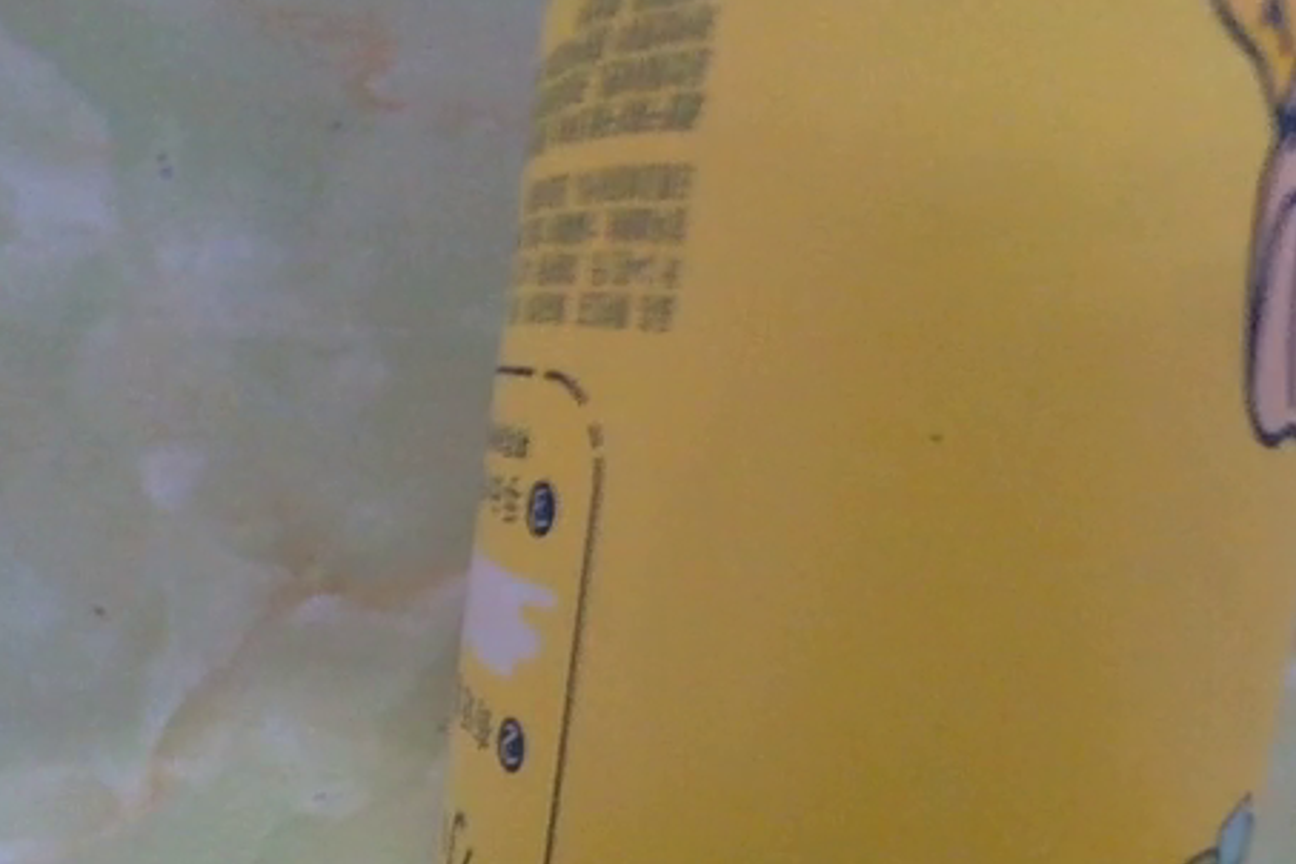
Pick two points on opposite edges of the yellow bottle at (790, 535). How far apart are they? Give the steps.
Actual span ≈ 5.8 cm
Edges: (484, 493), (1295, 605)
Span in pixels = √((1295 − 484)² + (605 − 493)²) = 819 px
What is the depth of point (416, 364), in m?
0.127
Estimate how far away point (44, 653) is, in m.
0.120
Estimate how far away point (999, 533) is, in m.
0.067
